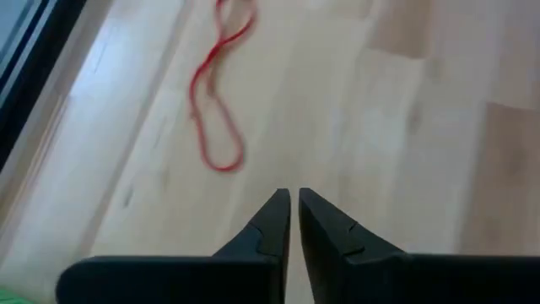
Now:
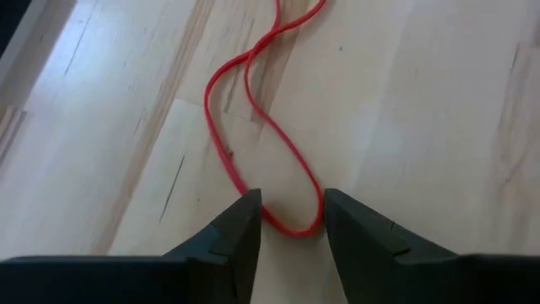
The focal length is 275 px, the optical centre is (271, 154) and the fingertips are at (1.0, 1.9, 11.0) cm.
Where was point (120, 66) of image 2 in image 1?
[128, 65]
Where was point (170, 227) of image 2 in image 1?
[153, 170]
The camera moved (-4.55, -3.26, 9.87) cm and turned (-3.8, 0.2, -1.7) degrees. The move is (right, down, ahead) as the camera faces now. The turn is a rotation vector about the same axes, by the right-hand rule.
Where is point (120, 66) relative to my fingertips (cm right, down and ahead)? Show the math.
Same point in image 1: (128, 65)
Lens distortion: too large to triangulate
Depth ≈ 10.9 cm
Right of the camera = (x - centre x) * depth / focal length = (120 - 271) * 10.9 / 275 = -6.0 cm
Down from the camera = (y - centre y) * depth / focal length = (66 - 154) * 10.9 / 275 = -3.5 cm
From the fingertips = (right, down, depth) - fingertips = (-6.0, -3.5, 10.9) - (1.0, 1.9, 11.0) = (-7.0, -5.4, -0.1) cm
Is that point where the fingertips would close? no
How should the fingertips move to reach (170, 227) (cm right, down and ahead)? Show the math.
Same point in image 1: (153, 170)
Lens distortion: small
Corrected for the turn = (153, 170) rotated by (3.8, -0.2, 1.7) degrees = (152, 148)
Parallax in y = 148 - 227 = -79 px
Pixels from centre = 148 - 154 = -6 px
Depth = (focal length * move down - pixels from centre * move ahead) / parallax = (275 * (-3.26) - (-6) * 9.87) / (-79) = (-896.5 - (-59.22)) / (-79) = -837.28 / (-79) = 10.6 cm
Right of the camera = (x - centre x) * depth / focal length = (170 - 271) * 10.6 / 275 = -3.9 cm
Down from the camera = (y - centre y) * depth / focal length = (227 - 154) * 10.6 / 275 = 2.8 cm
From the fingertips = (right, down, depth) - fingertips = (-3.9, 2.8, 10.6) - (1.0, 1.9, 11.0) = (-4.9, 0.9, -0.4) cm
Is that point where the fingertips would close? maybe
